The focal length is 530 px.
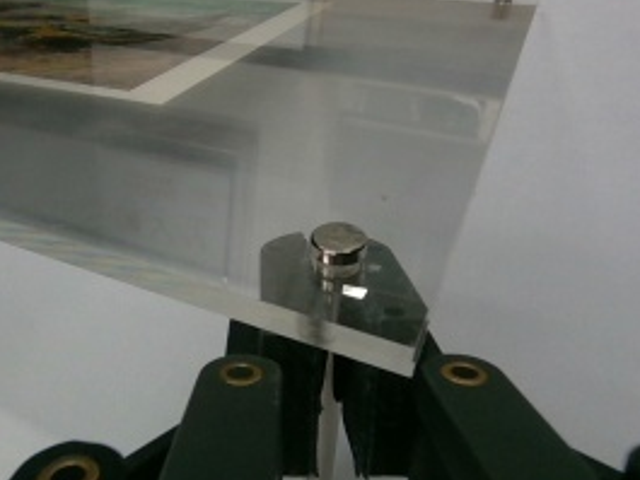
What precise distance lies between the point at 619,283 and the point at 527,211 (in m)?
0.03

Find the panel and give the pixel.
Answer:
(368, 121)

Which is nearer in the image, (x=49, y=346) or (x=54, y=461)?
(x=54, y=461)

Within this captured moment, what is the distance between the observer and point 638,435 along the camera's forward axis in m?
0.12

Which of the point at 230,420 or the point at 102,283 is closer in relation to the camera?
the point at 230,420

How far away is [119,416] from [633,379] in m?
0.13

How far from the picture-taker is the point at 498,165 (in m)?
0.18

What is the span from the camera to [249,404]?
0.207 feet

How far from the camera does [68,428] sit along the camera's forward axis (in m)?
0.12

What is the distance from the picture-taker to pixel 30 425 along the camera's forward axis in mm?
124

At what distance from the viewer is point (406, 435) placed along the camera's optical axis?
77mm

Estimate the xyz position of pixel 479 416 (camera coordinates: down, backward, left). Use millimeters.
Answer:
(21, -63, -19)

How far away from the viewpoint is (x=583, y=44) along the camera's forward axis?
0.761 ft

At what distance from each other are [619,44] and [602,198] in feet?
0.32

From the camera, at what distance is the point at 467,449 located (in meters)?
0.06

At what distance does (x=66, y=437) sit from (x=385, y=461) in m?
0.09

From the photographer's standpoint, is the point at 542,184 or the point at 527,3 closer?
the point at 542,184

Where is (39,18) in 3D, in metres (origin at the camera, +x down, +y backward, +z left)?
(-0.090, -0.205, 0.114)
